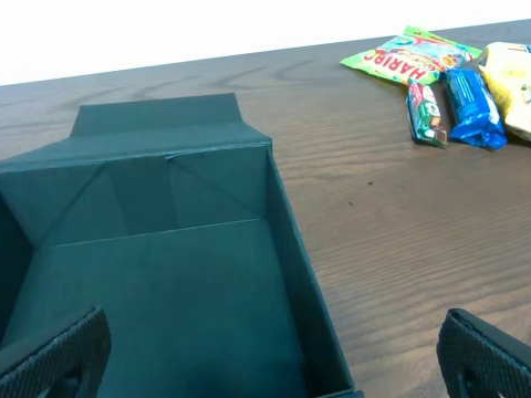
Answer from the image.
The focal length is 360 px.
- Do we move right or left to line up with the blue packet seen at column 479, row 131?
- Right.
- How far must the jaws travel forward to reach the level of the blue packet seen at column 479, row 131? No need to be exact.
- ~31 centimetres.
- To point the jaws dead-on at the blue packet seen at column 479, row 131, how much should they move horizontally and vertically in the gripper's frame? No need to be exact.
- 23 centimetres to the right, then 3 centimetres down.
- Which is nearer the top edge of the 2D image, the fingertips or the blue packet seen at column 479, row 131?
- The blue packet seen at column 479, row 131.
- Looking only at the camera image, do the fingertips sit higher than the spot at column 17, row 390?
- Yes.
